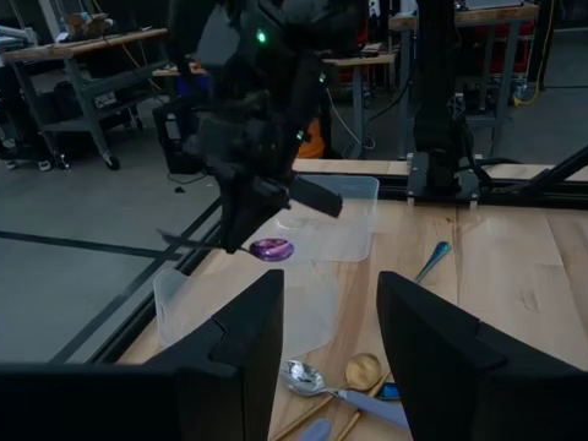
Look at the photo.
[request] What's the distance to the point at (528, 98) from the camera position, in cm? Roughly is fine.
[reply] 384
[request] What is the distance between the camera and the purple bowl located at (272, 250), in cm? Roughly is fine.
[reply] 47
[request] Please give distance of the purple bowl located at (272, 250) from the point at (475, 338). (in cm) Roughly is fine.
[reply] 41
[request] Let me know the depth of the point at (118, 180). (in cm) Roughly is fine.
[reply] 329
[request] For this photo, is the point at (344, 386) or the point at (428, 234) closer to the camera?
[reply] point at (344, 386)
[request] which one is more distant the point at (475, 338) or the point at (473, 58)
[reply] point at (473, 58)
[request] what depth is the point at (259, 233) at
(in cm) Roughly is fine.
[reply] 70
